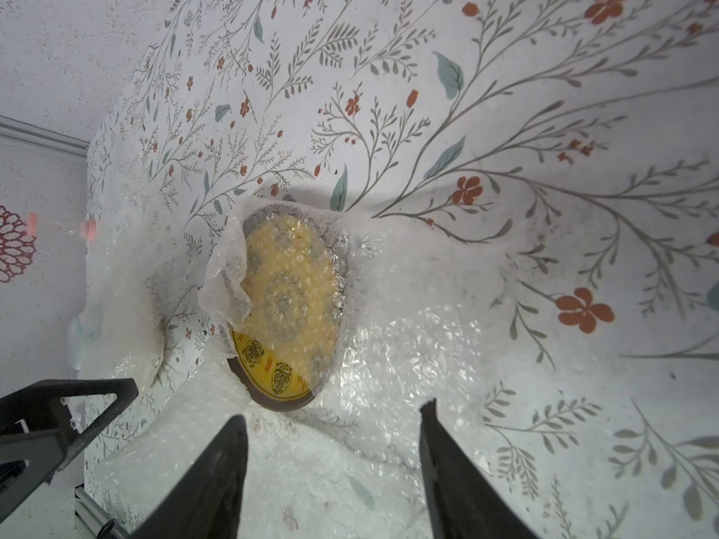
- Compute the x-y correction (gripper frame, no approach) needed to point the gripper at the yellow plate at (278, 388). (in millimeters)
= left: 45; down: 103
